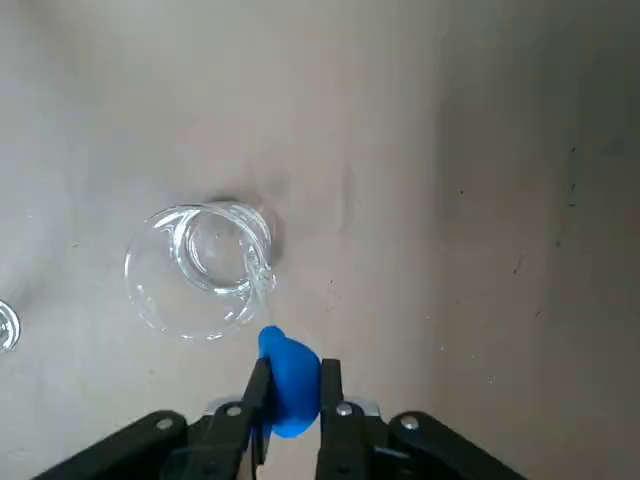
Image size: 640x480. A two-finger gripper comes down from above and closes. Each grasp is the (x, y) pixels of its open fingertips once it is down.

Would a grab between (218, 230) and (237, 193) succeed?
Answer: Yes

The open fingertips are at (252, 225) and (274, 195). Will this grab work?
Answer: No

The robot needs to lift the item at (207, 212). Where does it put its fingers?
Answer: [[216, 230], [237, 191]]

